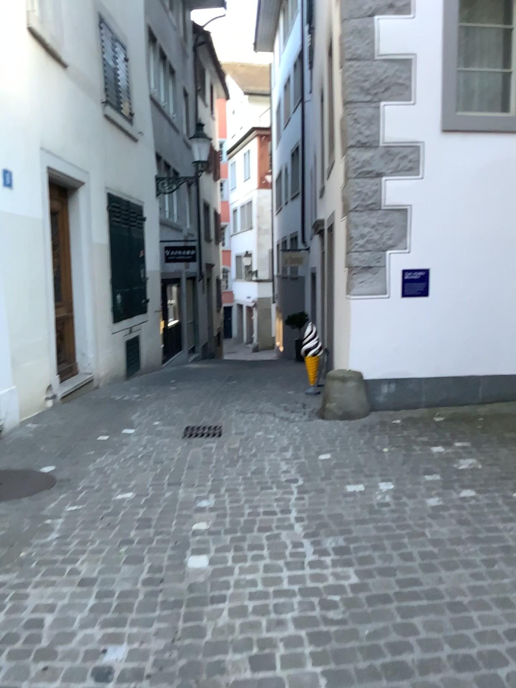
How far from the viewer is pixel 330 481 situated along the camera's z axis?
3822 millimetres

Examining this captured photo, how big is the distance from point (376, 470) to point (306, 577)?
1561 mm

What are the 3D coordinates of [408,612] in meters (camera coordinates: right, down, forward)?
(0.59, 1.08, 2.24)

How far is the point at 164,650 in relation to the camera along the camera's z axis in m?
2.07

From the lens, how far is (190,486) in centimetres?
388

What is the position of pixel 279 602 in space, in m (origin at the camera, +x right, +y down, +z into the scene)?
(0.09, 1.10, 2.37)

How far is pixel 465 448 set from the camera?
4414 mm

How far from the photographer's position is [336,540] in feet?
9.56

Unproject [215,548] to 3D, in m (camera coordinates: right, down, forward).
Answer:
(-0.21, 1.08, 2.91)

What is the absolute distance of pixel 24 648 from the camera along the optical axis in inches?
83.5

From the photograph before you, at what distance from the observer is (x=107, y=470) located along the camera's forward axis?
4.27m

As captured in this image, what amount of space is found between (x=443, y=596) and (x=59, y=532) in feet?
6.66

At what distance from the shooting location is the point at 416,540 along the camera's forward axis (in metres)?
2.85

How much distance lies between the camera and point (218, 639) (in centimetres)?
213

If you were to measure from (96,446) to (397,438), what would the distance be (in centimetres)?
257
